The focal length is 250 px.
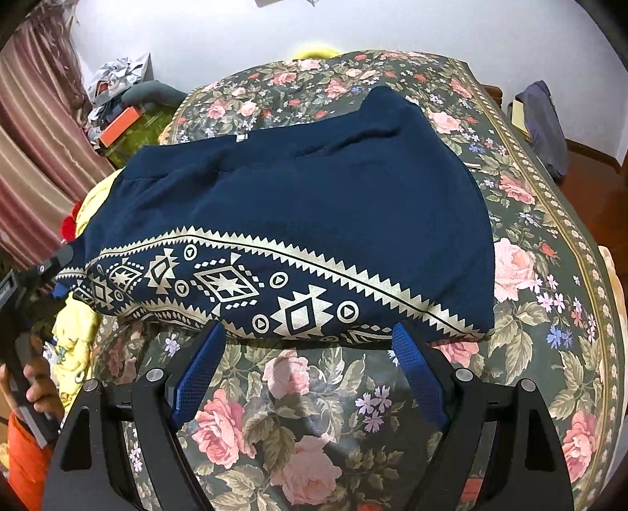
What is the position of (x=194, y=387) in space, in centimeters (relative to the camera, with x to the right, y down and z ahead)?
(-4.2, 4.6, 7.0)

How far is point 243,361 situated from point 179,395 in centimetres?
11.0

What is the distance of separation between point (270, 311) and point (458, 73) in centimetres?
60.4

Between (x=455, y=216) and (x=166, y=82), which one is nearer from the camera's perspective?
(x=455, y=216)

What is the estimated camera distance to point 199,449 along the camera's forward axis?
0.406 feet

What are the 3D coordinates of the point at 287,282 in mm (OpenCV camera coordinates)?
(-15, 16, 143)

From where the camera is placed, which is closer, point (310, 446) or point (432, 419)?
point (432, 419)

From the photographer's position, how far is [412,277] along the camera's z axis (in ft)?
0.419

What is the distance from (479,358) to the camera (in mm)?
125

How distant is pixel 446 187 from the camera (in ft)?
0.479

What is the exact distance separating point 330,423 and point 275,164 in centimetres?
20.1

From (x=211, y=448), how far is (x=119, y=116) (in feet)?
5.227

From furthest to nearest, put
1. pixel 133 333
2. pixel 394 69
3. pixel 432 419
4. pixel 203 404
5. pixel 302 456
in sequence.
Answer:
pixel 394 69 > pixel 133 333 > pixel 203 404 > pixel 302 456 > pixel 432 419

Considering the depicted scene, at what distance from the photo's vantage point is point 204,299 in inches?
6.12

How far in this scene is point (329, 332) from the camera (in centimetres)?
13.9

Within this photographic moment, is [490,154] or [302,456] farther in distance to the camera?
[490,154]

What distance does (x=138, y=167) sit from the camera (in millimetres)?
236

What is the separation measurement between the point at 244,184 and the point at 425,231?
0.454 feet

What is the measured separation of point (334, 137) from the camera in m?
0.204

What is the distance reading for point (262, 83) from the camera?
468 mm

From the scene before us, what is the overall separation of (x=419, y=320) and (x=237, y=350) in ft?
0.434

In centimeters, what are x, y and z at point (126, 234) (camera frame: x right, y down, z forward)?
(-17.6, -2.0, 18.3)

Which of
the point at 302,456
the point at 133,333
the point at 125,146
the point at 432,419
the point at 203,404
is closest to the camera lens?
the point at 432,419
